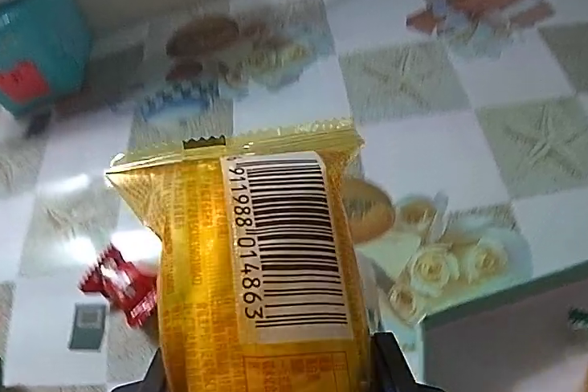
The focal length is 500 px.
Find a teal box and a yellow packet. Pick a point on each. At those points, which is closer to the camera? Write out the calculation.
Teal box: pixel (25, 47), depth ≈ 28.3 cm
Yellow packet: pixel (262, 316), depth ≈ 9.8 cm
Compare the depths: 9.8 < 28.3
Closer to the camera: yellow packet
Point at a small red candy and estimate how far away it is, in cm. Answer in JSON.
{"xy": [128, 287], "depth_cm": 21.9}
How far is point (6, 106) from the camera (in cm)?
33.2
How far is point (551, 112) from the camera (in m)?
0.236
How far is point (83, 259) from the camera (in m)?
0.253
